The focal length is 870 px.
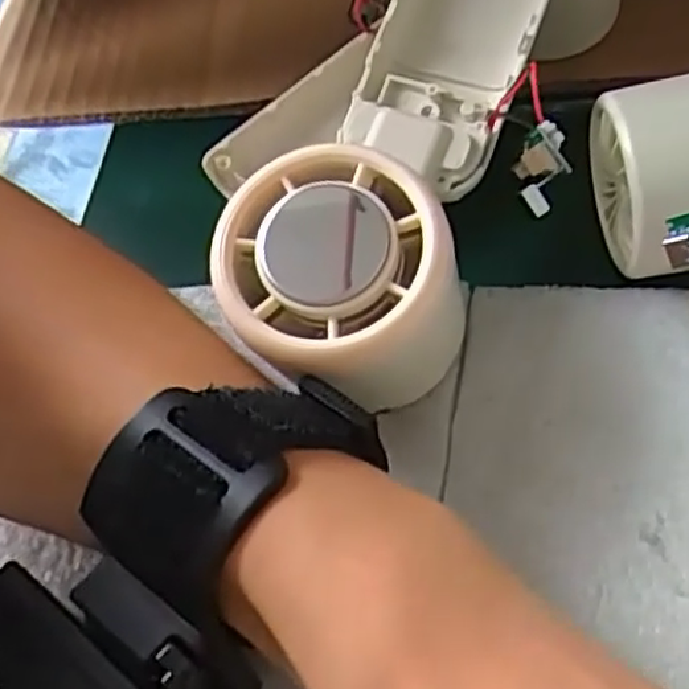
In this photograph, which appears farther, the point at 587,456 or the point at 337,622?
the point at 587,456

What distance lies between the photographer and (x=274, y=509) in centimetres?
16.4

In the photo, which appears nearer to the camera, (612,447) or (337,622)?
(337,622)

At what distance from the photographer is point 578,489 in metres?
0.22

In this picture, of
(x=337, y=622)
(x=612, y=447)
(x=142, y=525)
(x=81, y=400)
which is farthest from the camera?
(x=612, y=447)

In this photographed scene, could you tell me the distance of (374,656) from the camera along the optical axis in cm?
14.5

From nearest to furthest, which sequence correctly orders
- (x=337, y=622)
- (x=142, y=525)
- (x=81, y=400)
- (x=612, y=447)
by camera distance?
(x=337, y=622) < (x=142, y=525) < (x=81, y=400) < (x=612, y=447)

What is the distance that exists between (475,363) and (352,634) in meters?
0.11

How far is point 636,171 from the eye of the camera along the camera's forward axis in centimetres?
23.2

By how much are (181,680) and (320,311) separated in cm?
8.1

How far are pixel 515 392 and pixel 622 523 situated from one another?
4.7cm

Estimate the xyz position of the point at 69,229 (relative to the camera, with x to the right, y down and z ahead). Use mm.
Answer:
(-72, -31, 246)

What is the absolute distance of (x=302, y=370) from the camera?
0.653ft

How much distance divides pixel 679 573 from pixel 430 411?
7.7cm

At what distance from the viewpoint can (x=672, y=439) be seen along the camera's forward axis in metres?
0.22

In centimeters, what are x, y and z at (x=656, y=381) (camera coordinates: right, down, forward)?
(8.6, 1.0, 23.1)

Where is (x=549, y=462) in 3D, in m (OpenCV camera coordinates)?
(0.054, 0.031, 0.225)

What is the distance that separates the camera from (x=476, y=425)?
23.5 centimetres

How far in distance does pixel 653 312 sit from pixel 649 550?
71mm

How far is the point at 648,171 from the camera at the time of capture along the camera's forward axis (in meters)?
0.23

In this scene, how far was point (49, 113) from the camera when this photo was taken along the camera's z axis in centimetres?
33.4
